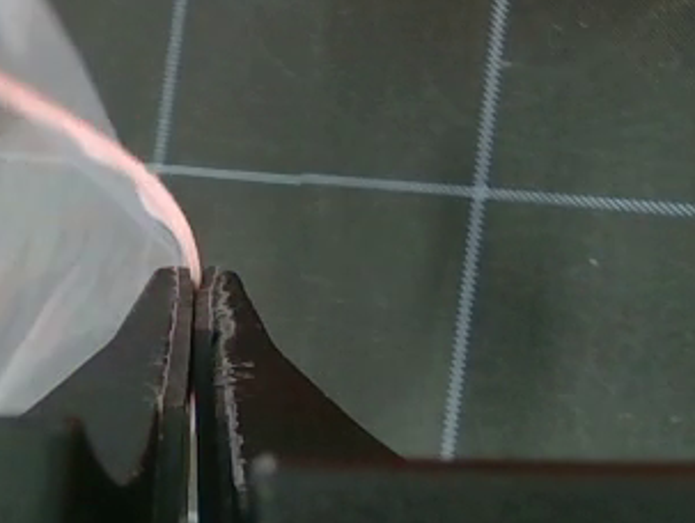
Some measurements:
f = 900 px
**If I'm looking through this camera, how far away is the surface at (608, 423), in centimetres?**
23.7 centimetres.

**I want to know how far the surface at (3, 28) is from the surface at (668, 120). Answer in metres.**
0.231 metres.

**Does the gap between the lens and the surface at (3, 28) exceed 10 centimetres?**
Yes.

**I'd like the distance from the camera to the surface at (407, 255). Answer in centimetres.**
25.9 centimetres.

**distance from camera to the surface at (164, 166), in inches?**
11.6 inches.

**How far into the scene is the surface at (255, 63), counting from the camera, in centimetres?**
28.2 centimetres.

